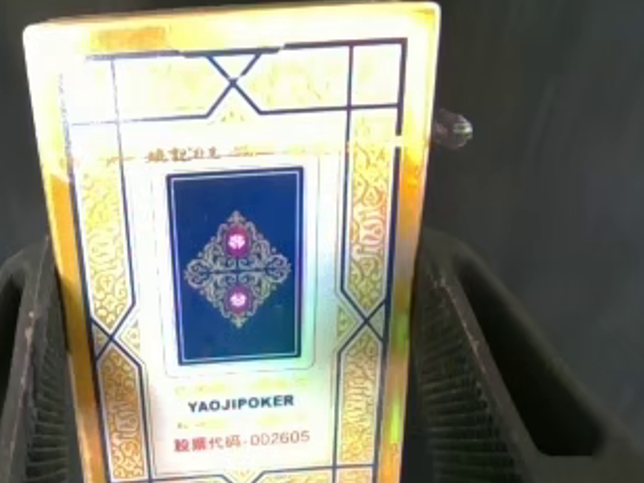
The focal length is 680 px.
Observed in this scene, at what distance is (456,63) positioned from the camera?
0.643 ft

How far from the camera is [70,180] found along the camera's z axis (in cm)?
9.5

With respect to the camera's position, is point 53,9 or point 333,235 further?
point 53,9

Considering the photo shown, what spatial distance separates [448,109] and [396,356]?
98mm

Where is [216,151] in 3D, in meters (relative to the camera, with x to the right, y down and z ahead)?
(-0.015, -0.013, 0.098)

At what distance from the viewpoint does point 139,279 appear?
102 mm

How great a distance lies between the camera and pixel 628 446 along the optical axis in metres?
0.083

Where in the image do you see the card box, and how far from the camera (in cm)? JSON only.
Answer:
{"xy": [233, 262], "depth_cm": 10.5}

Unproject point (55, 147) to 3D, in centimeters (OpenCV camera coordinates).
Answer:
(-3.8, -1.4, 9.3)

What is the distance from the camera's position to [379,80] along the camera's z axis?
0.331 ft

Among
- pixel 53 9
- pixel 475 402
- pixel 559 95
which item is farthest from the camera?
pixel 559 95

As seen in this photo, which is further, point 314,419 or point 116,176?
point 314,419

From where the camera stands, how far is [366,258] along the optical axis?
0.110 meters

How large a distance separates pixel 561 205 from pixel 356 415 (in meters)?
0.113

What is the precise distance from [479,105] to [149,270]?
0.125m

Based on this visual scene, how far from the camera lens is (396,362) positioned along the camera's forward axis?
0.388 feet

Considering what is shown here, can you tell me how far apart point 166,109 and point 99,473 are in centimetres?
6.6

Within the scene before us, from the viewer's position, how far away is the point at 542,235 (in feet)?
0.681
